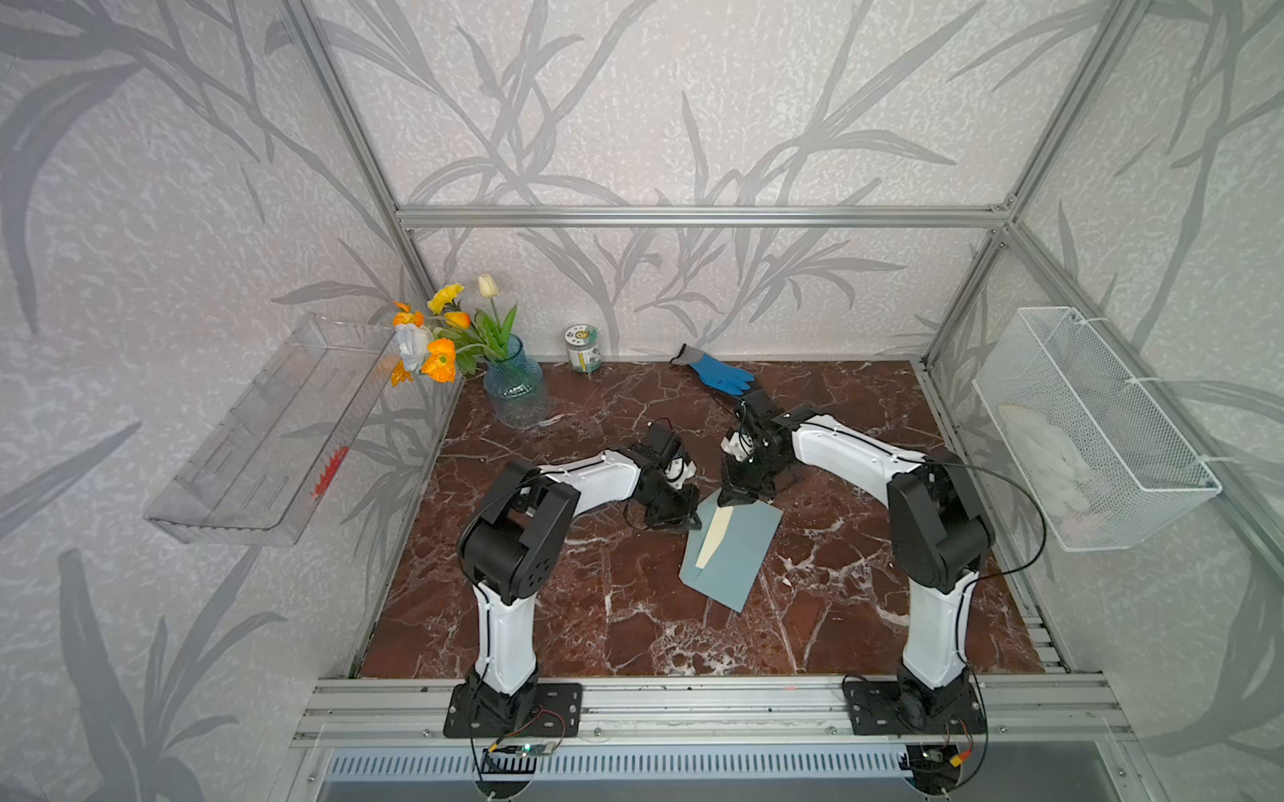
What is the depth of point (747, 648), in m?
0.812
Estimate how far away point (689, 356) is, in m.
1.235
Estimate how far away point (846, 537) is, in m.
0.938
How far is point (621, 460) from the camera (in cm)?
71.9
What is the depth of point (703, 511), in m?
0.955
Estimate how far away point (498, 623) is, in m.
0.563
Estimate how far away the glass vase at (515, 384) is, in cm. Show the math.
Physical span ≈ 11.7 cm
Edge pixels: (487, 392), (543, 376)
Span in the image = √((543 - 487)² + (392 - 376)²) = 58 px
Focal length ≈ 490 px
Depth = focal length × physical span / span in the image = 490 × 11.7 / 58 = 98.8 cm
